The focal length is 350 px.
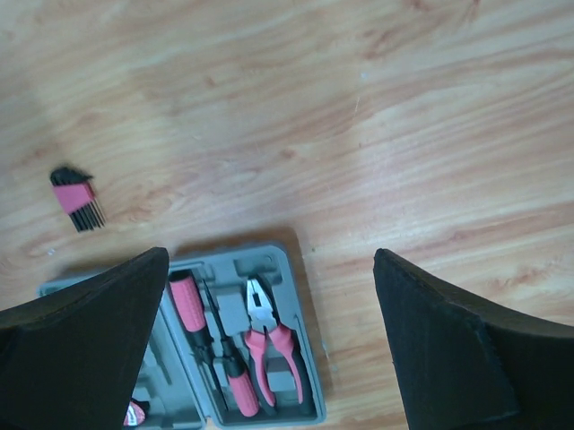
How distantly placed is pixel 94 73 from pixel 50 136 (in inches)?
2.88

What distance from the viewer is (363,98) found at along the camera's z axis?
268mm

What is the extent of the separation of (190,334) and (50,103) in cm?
24.2

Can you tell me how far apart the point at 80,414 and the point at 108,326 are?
0.02 meters

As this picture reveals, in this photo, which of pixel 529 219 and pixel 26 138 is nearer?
pixel 529 219

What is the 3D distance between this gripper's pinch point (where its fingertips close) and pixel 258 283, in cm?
16.8

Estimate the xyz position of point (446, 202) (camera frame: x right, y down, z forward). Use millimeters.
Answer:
(134, -9, 287)

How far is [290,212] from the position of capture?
0.31 meters

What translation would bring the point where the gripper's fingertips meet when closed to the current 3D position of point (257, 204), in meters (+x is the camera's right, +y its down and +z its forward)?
(-0.017, -0.026, 0.158)

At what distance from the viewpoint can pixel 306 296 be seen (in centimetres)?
33.1

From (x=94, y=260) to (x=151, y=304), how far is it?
254 mm

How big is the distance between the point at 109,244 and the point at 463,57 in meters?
0.34

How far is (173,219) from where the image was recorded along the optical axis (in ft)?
1.05

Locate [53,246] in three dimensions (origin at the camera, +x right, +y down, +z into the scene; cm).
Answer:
(-23.1, 3.4, 34.6)

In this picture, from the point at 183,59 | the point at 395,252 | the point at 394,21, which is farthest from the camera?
the point at 395,252

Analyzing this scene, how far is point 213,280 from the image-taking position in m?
0.33

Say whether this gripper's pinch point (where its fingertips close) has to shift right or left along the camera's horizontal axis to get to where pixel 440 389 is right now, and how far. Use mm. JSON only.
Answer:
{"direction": "right", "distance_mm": 46}

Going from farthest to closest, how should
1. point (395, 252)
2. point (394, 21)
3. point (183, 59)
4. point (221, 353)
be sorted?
point (221, 353) > point (395, 252) > point (183, 59) > point (394, 21)

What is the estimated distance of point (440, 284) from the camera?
0.338 feet

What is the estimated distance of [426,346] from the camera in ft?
0.32

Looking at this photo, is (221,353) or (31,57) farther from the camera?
(221,353)

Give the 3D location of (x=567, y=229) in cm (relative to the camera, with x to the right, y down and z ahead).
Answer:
(23.2, 1.4, 28.4)

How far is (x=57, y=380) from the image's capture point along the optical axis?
0.258 ft

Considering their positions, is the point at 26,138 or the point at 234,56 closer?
the point at 234,56

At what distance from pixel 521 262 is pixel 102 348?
1.062 ft

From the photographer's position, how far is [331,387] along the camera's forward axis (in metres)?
0.36

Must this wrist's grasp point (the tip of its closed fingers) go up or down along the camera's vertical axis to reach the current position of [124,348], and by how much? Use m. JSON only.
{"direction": "down", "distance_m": 0.024}
